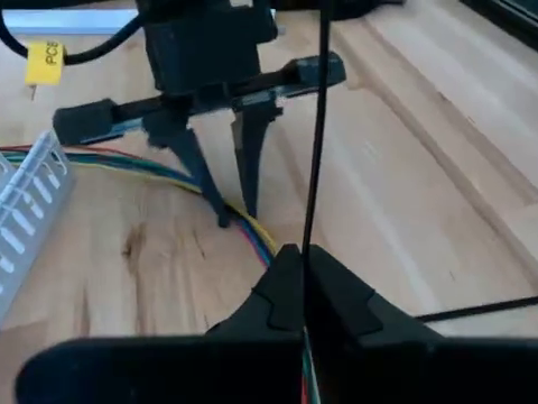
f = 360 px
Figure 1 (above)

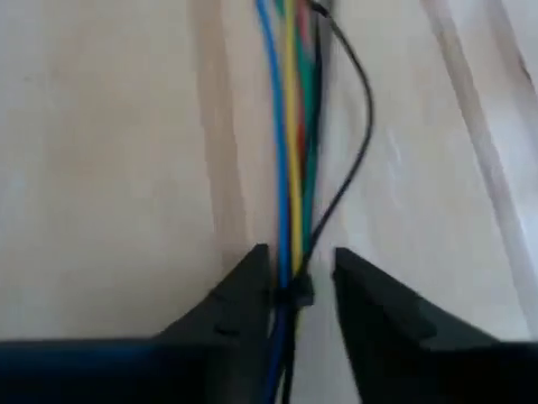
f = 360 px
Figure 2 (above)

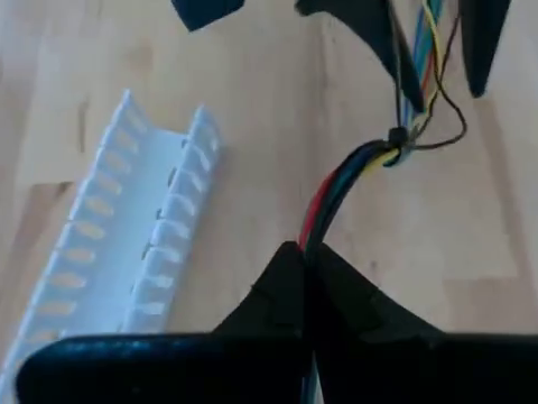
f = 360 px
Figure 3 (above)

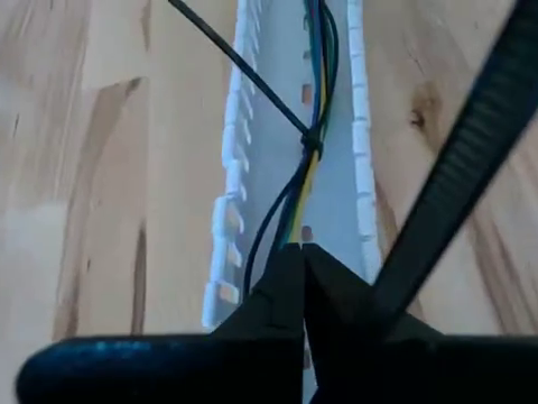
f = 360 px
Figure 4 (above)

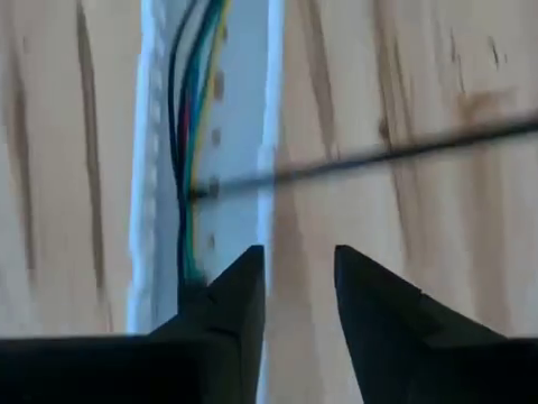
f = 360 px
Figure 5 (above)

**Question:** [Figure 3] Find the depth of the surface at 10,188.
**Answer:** about 242 millimetres

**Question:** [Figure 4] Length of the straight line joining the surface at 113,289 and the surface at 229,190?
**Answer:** about 69 millimetres

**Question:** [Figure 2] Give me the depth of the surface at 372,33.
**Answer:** about 144 millimetres

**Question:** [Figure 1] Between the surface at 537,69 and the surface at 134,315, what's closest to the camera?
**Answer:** the surface at 134,315

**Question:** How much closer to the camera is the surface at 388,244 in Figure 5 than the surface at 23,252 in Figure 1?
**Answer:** 57 millimetres

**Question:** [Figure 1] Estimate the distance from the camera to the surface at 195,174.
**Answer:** about 243 millimetres

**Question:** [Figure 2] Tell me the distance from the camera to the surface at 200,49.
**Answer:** about 117 millimetres

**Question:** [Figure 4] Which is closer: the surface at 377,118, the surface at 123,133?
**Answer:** the surface at 377,118

